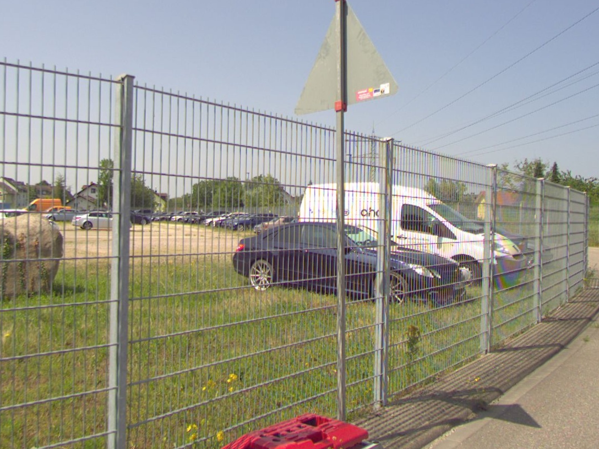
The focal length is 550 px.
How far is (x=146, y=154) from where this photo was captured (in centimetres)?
260

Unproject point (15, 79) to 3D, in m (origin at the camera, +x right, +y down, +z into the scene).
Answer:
(-1.17, -0.58, 2.13)

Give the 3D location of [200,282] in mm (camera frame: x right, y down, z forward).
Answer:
(-2018, 1139, 10950)

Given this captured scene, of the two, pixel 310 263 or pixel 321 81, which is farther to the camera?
pixel 310 263

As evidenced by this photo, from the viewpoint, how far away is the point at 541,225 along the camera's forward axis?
28.0 ft

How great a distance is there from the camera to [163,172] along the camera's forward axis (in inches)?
106

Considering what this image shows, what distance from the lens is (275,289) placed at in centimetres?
1028

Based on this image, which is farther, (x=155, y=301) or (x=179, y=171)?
(x=155, y=301)

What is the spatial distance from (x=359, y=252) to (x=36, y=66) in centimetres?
255

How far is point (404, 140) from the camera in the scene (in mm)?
4595

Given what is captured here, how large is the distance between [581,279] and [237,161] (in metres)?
10.8

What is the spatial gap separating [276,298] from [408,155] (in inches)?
198

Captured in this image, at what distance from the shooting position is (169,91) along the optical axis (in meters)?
2.70

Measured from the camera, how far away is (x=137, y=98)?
99.4 inches

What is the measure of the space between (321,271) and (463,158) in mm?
4728

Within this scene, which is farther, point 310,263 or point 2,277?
point 310,263

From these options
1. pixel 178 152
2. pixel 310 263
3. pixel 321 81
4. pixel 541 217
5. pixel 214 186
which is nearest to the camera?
pixel 178 152

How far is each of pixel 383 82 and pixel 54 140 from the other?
2.19 meters

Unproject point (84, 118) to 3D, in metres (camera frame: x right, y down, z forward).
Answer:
(-0.98, -0.47, 2.40)

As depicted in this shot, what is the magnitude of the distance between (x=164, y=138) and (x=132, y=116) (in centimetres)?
21

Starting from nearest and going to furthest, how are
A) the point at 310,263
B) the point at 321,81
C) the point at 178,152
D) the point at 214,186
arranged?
1. the point at 178,152
2. the point at 214,186
3. the point at 321,81
4. the point at 310,263

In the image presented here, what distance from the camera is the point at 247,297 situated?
930 centimetres

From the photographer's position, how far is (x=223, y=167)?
302cm
